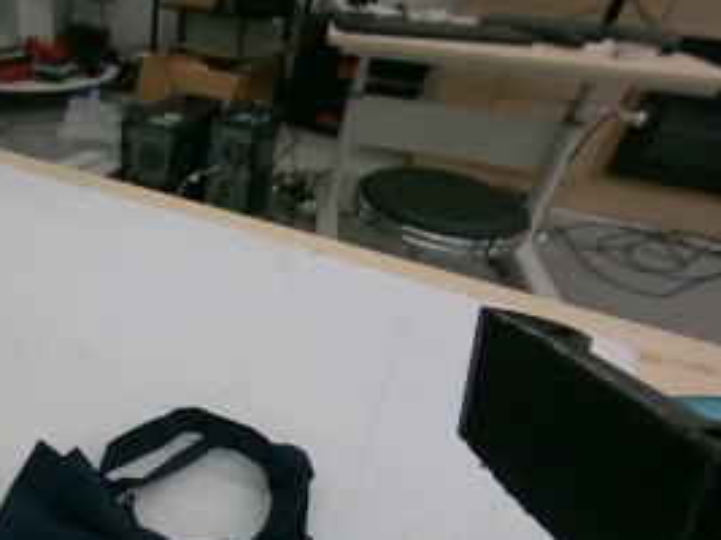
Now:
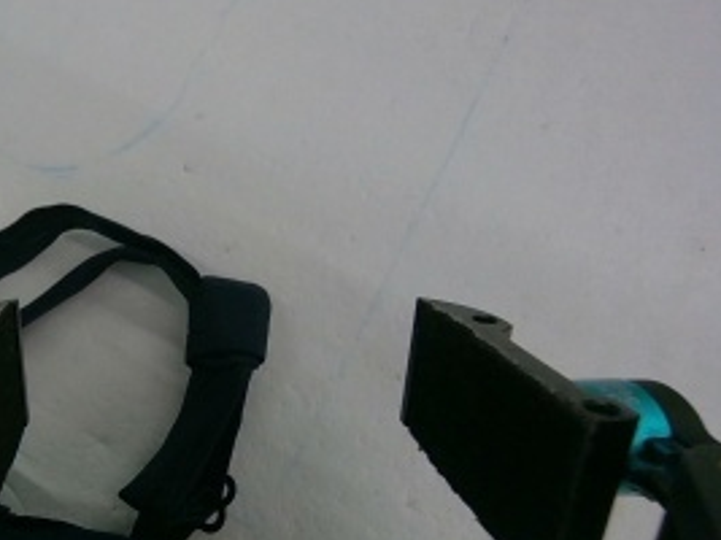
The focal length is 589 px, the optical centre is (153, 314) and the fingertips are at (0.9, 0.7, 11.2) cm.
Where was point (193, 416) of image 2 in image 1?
[276, 507]
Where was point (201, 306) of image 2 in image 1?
[274, 455]
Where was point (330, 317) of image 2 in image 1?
[339, 476]
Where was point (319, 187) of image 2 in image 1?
[317, 418]
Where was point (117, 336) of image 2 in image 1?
[221, 485]
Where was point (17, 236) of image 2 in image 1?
[164, 424]
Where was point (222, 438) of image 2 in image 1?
[301, 512]
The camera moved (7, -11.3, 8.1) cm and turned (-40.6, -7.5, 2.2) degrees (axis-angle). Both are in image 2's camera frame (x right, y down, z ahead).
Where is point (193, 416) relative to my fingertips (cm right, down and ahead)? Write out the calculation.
Match in image 1: (276, 507)
Lens distortion: small
Corrected for the turn = (276, 507) rotated by (40.6, 7.5, -2.2) degrees = (367, 62)
Parallax in y = 62 − 416 = -354 px
Pixels from centre = 62 − 314 = -252 px
Depth = (focal length × move down − pixels from centre × move ahead) / parallax = (589 × (-11.3) − (-252) × 8.1) / (-354) = (-6655.7 − (-2041.2)) / (-354) = -4614.5 / (-354) = 13.0 cm
Right of the camera = (x − centre x) × depth / focal length = (193 − 153) × 13.0 / 589 = 0.9 cm
Down from the camera = (y − centre y) × depth / focal length = (416 − 314) × 13.0 / 589 = 2.3 cm
Offset = (right, down, depth) − fingertips = (0.9, 2.3, 13.0) − (0.9, 0.7, 11.2) = (0.0, 1.6, 1.8) cm
Between the fingers? no
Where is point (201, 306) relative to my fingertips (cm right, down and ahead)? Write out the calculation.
Match in image 1: (274, 455)
Lens distortion: small
Corrected for the turn = (274, 455) rotated by (40.6, 7.5, -2.2) degrees = (374, 1)
Parallax in y = 1 − 306 = -305 px
Pixels from centre = 1 − 314 = -313 px
Depth = (focal length × move down − pixels from centre × move ahead) / parallax = (589 × (-11.3) − (-313) × 8.1) / (-305) = (-6655.7 − (-2535.3)) / (-305) = -4120.4 / (-305) = 13.5 cm
Right of the camera = (x − centre x) × depth / focal length = (201 − 153) × 13.5 / 589 = 1.1 cm
Down from the camera = (y − centre y) × depth / focal length = (306 − 314) × 13.5 / 589 = -0.2 cm
Offset = (right, down, depth) − fingertips = (1.1, -0.2, 13.5) − (0.9, 0.7, 11.2) = (0.2, -0.9, 2.3) cm
Between the fingers? no
